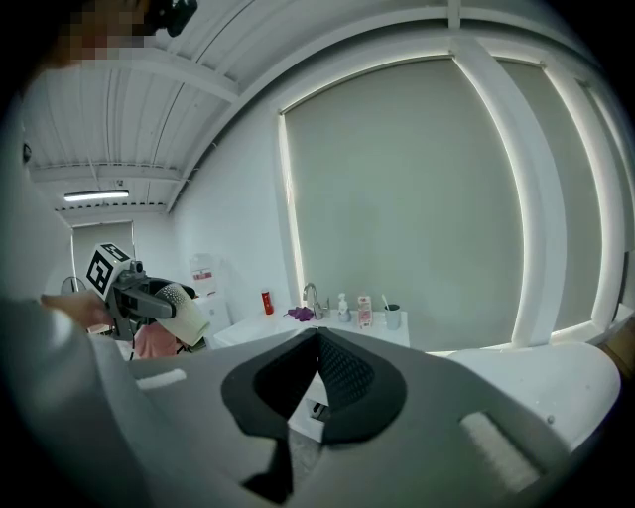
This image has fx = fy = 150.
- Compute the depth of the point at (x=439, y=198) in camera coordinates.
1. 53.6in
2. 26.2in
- 2
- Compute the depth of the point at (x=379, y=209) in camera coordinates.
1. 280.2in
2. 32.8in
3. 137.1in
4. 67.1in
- 2
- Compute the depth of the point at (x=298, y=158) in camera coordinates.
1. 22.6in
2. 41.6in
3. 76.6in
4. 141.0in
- 2
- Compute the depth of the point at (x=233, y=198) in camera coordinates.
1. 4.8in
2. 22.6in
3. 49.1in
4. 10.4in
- 3
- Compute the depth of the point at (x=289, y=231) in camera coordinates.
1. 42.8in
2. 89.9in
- 1
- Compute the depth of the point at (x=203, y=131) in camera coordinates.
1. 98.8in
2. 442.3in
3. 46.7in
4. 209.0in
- 3
